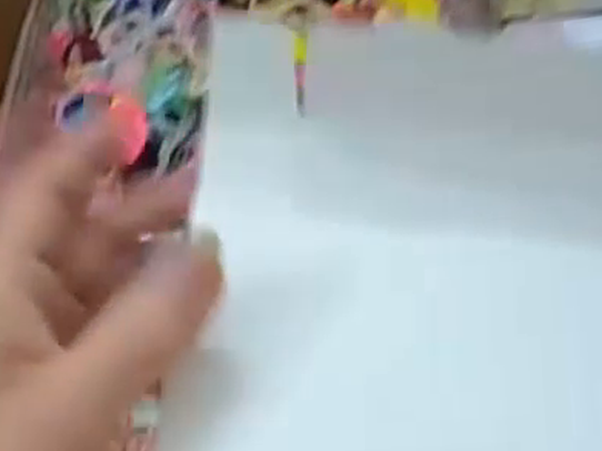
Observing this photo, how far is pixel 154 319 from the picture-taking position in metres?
0.255

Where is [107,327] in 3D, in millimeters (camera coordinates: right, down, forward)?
(-51, 27, 256)

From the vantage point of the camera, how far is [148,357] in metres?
0.255

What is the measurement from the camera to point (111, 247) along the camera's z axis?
0.999ft

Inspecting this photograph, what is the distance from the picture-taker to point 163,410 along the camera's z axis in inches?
10.58

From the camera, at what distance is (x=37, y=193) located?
0.284 meters

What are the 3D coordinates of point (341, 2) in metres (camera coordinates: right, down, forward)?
(0.032, -0.176, 0.766)

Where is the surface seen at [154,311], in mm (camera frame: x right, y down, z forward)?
(-38, 23, 256)

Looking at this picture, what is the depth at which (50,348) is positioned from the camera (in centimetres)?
26.1

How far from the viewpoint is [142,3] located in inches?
31.52

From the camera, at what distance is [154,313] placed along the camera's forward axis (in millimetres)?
256

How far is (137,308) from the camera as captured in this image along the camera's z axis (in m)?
0.256
